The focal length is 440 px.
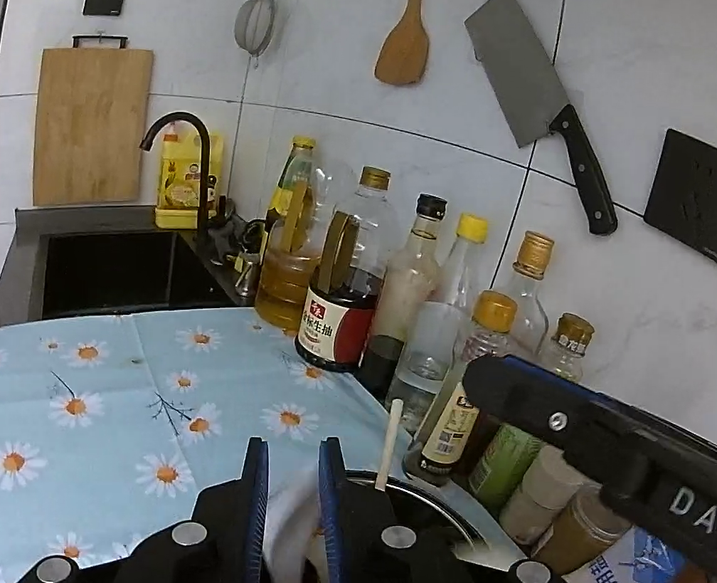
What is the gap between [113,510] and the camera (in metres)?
0.282

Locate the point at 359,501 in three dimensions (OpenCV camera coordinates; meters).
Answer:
(0.001, 0.049, 0.095)

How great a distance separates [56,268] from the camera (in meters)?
0.744

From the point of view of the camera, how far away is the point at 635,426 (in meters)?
0.092

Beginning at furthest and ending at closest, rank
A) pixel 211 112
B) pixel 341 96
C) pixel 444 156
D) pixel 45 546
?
pixel 211 112 > pixel 341 96 > pixel 444 156 > pixel 45 546

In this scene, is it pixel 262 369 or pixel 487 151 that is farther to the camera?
pixel 262 369

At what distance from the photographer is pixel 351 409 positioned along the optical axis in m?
0.501

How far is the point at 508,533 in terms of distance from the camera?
0.357 m

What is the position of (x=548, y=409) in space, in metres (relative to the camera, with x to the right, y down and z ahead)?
(0.060, 0.034, 0.124)

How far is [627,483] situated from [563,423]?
36mm

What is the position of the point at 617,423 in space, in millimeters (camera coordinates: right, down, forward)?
(69, 31, 97)

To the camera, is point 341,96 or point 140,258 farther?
point 140,258

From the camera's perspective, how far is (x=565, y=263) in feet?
1.314

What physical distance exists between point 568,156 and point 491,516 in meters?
0.352

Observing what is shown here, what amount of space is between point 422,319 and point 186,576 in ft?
1.393

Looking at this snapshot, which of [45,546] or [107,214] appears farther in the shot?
[107,214]

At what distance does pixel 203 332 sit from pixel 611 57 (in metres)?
0.597

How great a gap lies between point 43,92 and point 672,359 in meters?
1.113

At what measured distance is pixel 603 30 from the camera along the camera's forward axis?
12.99 inches

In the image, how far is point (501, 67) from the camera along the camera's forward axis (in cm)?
42.5

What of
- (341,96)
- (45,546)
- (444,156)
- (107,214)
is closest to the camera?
(45,546)

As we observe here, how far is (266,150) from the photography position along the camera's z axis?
89.5cm

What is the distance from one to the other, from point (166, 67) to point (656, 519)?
1080 millimetres
